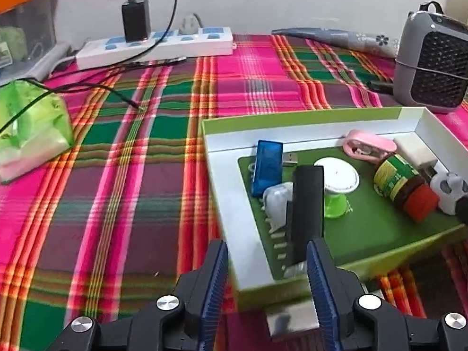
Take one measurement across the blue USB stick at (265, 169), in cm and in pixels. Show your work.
True span ≈ 2.3 cm
Edge pixels: (252, 168), (282, 171)
Span in the image = √((282 - 252)² + (171 - 168)²) = 30 px
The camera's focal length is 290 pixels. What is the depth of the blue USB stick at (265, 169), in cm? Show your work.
Distance = focal length × true span / span in the image = 290 × 2.3 / 30 = 22.2 cm
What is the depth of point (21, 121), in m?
0.20
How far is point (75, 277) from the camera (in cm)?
15.7
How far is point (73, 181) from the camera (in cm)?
21.7
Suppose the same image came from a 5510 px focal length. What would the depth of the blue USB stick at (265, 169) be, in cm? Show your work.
Distance = focal length × true span / span in the image = 5510 × 2.3 / 30 = 422.4 cm
